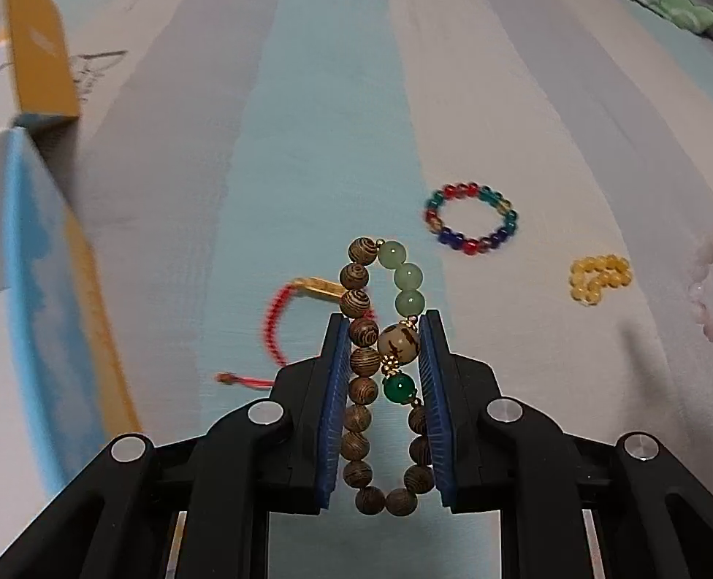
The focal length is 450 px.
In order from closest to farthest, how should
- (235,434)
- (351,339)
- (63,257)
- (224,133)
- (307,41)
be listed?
(235,434) → (351,339) → (63,257) → (224,133) → (307,41)

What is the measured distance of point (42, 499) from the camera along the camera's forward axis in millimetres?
197

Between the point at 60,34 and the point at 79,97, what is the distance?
3.22 inches

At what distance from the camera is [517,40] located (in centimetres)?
45.9

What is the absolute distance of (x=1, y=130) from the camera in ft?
0.592

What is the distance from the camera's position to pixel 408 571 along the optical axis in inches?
7.85

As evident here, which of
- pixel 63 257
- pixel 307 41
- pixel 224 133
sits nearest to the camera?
pixel 63 257

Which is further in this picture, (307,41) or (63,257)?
(307,41)

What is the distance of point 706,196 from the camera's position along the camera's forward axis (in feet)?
1.081

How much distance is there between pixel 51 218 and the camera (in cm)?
21.0

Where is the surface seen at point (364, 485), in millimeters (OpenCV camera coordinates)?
(1, 54, 114)

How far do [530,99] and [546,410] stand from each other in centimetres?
30.4

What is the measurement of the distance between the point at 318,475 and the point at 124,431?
179 millimetres

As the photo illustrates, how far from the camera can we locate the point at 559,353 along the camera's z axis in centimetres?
25.7

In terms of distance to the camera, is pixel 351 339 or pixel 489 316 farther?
pixel 489 316

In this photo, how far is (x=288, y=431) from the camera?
0.256ft

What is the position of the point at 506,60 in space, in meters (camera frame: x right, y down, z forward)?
(0.166, -0.250, 0.431)

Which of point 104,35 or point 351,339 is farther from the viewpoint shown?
point 104,35

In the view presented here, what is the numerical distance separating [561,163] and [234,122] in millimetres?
283

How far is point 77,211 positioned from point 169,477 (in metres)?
0.313

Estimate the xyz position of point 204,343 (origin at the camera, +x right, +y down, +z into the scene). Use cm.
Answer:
(-8.9, 3.4, 25.6)

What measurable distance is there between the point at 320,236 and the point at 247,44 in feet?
0.937

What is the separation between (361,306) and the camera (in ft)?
0.409
